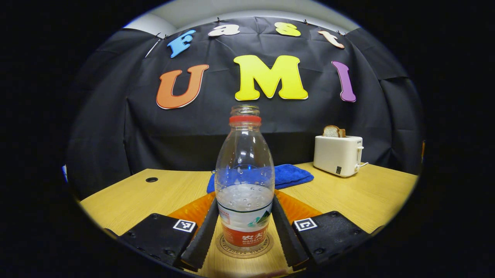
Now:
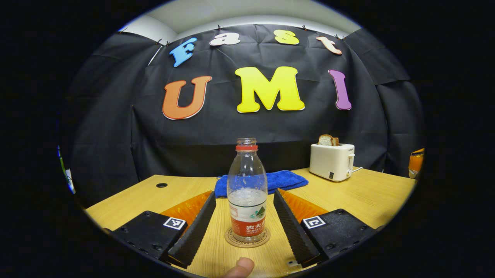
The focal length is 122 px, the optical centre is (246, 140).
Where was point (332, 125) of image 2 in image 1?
[337, 117]
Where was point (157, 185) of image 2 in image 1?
[147, 179]
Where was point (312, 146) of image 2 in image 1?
[317, 137]
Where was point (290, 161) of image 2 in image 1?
[292, 155]
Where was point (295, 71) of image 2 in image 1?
[297, 60]
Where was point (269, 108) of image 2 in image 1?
[270, 96]
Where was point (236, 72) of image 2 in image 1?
[235, 59]
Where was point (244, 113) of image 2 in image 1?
[243, 101]
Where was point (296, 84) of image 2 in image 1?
[299, 73]
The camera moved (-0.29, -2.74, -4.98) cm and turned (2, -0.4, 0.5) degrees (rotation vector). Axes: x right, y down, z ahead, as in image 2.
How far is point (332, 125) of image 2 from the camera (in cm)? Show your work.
Same point in image 1: (337, 117)
Lens distortion: too large to triangulate
Depth by eye ≈ 52.9 cm
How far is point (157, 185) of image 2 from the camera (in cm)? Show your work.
Same point in image 1: (147, 179)
Lens distortion: too large to triangulate
Depth by eye ≈ 37.2 cm
